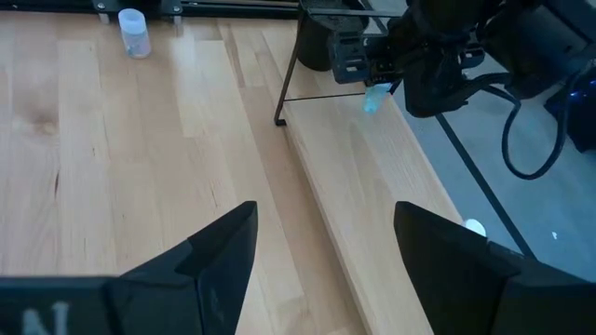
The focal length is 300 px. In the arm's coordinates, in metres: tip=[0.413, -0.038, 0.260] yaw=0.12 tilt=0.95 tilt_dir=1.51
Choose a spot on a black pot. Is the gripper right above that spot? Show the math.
Black pot: pixel (319, 24)
Spot straight below the gripper: (244, 311)
Error right in the image ≈ 0.062 m
Error up in the image ≈ 0.384 m
Image right, in the arm's axes = (cos(yaw), sin(yaw)) = (cos(0.12), sin(0.12)) = (0.993, 0.120)
Image up, in the arm's axes = (-sin(yaw), cos(yaw)) = (-0.120, 0.993)
Move = error right * image right + error up * image up = 0.062 * (0.993, 0.120) + 0.384 * (-0.120, 0.993) = (0.015, 0.389) m
Target = tip + move = (0.413, -0.038) + (0.015, 0.389) = (0.428, 0.351) m
Length of the move = sqrt(0.015^2 + 0.389^2) = 0.389 m
Lined up (within 0.02 m)? 0.389 >= 0.02, so no
